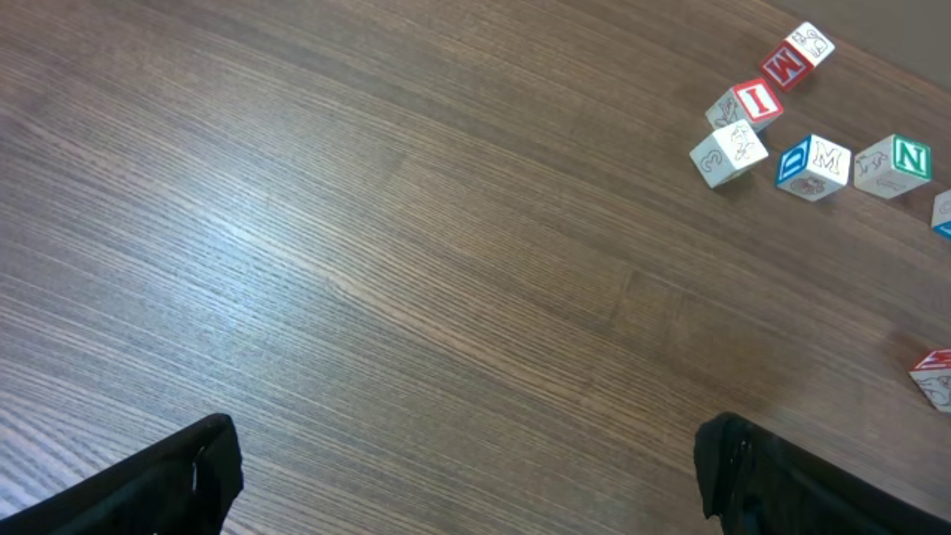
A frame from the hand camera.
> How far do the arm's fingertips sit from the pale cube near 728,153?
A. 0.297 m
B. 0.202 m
A. 0.297 m
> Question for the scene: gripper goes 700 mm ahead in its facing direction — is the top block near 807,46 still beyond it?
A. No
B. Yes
A. No
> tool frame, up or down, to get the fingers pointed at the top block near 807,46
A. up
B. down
A. up
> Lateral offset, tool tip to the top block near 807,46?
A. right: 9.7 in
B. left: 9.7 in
A. right: 9.7 in
